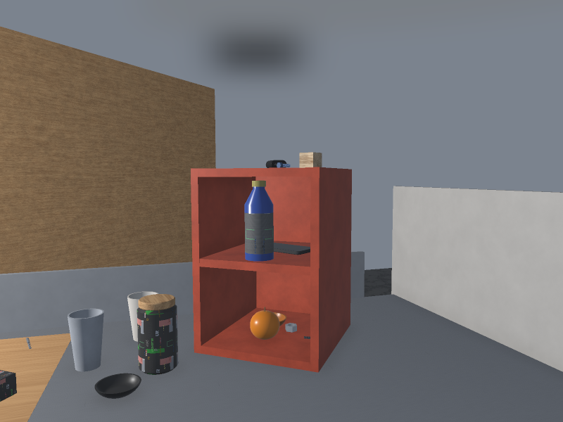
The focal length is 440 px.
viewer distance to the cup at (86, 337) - 879 mm
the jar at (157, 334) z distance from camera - 862 mm
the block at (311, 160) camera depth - 1044 mm
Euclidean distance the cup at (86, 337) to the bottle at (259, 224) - 410 mm
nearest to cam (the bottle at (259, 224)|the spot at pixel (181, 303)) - the bottle at (259, 224)
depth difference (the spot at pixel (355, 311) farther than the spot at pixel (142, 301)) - 405 mm
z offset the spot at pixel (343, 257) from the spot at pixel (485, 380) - 222 mm
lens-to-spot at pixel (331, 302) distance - 969 mm
